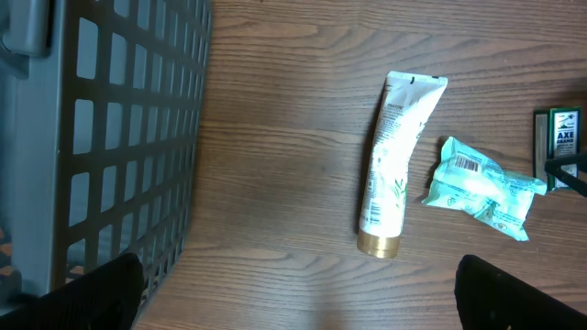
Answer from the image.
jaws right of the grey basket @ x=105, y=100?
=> Yes.
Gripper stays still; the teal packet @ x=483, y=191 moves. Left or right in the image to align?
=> Left.
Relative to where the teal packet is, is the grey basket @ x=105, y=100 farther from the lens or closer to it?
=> Closer.
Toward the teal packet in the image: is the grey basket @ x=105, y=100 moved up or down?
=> Down.
